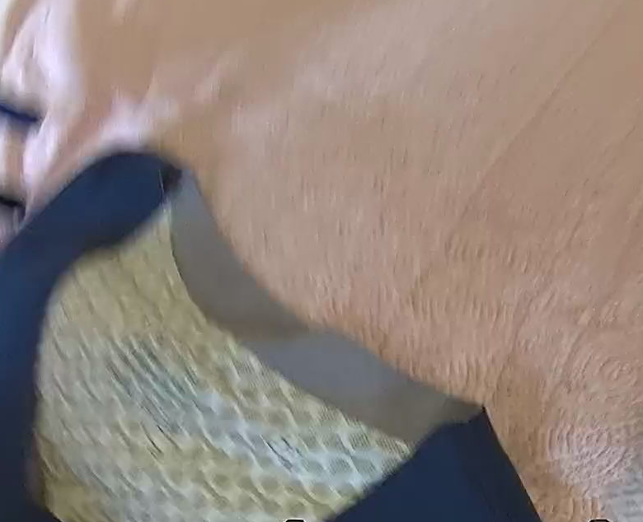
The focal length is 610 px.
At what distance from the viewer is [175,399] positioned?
0.23 metres

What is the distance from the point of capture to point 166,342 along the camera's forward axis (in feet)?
0.80

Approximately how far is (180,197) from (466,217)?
0.445ft

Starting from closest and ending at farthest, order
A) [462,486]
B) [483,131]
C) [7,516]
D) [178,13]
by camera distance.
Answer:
[462,486]
[7,516]
[483,131]
[178,13]

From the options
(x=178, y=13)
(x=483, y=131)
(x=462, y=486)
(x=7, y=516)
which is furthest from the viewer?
(x=178, y=13)

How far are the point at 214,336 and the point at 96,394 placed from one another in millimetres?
56

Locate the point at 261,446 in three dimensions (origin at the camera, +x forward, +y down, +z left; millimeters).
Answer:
(206, 63, 22)

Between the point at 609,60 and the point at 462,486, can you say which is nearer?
the point at 462,486

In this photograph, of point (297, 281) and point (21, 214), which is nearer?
point (297, 281)

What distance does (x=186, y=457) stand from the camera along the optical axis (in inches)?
8.29

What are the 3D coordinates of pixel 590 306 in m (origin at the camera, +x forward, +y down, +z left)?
(0.206, 0.014, -0.096)

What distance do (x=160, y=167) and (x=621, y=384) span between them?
0.787 feet

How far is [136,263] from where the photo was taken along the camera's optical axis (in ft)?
0.90

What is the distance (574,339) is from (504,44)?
0.18 meters

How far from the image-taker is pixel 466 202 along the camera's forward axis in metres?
0.25

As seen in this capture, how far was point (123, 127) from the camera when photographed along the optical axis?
1.136ft

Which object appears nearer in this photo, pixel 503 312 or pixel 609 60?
pixel 503 312

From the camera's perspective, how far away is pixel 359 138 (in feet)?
0.94

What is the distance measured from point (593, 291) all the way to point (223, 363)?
0.461ft

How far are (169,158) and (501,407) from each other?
0.21 meters

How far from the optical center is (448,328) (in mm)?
215

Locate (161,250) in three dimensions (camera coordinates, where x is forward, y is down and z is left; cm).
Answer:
(27.4, -0.7, 7.3)

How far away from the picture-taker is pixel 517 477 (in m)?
0.18
